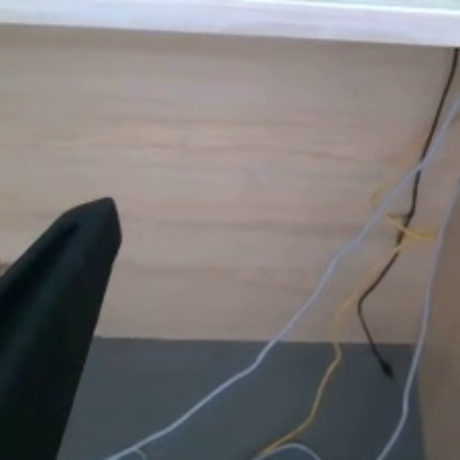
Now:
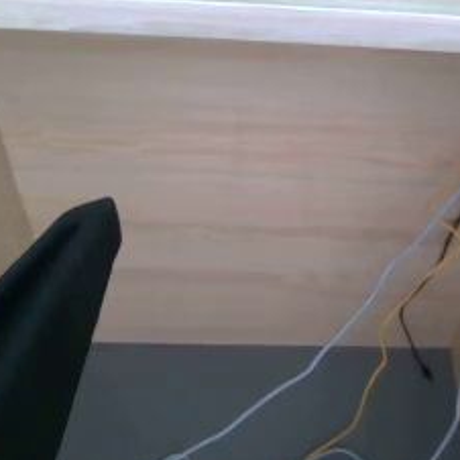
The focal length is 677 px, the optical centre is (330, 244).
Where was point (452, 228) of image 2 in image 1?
[400, 224]
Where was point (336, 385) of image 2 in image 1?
[294, 380]
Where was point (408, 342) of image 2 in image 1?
[366, 339]
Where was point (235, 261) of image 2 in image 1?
[188, 256]
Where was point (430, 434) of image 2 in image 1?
[386, 430]
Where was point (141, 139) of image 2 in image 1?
[84, 133]
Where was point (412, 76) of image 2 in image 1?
[350, 69]
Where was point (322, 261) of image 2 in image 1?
[275, 256]
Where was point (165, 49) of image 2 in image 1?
[101, 43]
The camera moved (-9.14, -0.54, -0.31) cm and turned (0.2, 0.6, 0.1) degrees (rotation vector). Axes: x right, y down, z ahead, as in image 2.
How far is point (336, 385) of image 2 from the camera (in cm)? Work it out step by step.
Same point in image 1: (294, 380)
Lens distortion: small
With the camera's turn undone = (294, 380) rotated by (-0.2, -0.6, -0.1) degrees = (287, 383)
Disparity in x = 287 - 336 = -49 px
Pixels from centre = 287 - 330 = -43 px
Depth = (focal length * move right - pixels from centre * move ahead) / disparity = (677 * (-9.14) - (-43) * (-0.31)) / (-49) = (-6187.78 - 13.33) / (-49) = -6201.11 / (-49) = 126.6 cm
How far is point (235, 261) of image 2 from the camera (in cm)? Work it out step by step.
Same point in image 1: (188, 256)
Lens distortion: small
With the camera's turn undone = (188, 256) rotated by (-0.2, -0.6, -0.1) degrees = (181, 259)
Disparity in x = 181 - 235 = -54 px
Pixels from centre = 181 - 330 = -149 px
Depth = (focal length * move right - pixels from centre * move ahead) / disparity = (677 * (-9.14) - (-149) * (-0.31)) / (-54) = (-6187.78 - 46.19) / (-54) = -6233.97 / (-54) = 115.4 cm
